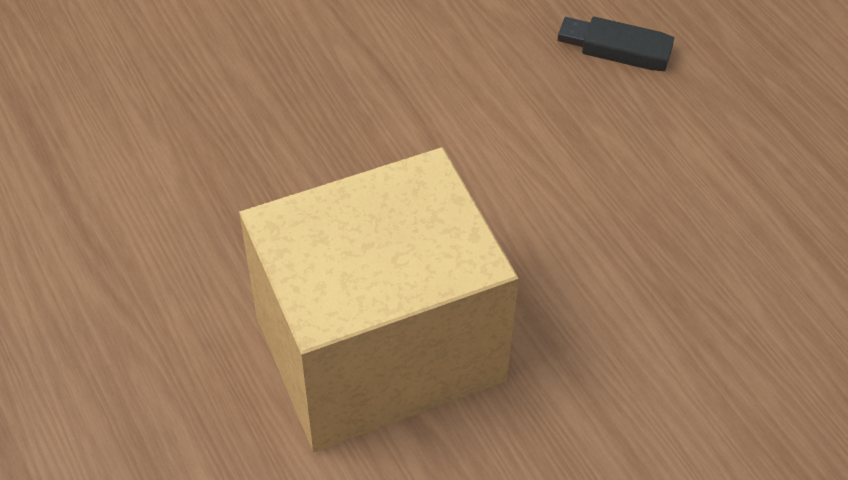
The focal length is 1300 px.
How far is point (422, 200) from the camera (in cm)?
44.0
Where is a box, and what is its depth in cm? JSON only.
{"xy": [380, 296], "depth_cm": 41.6}
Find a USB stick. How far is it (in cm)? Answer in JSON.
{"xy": [618, 42], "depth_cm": 56.7}
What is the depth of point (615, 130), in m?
0.55
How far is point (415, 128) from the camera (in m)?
0.55
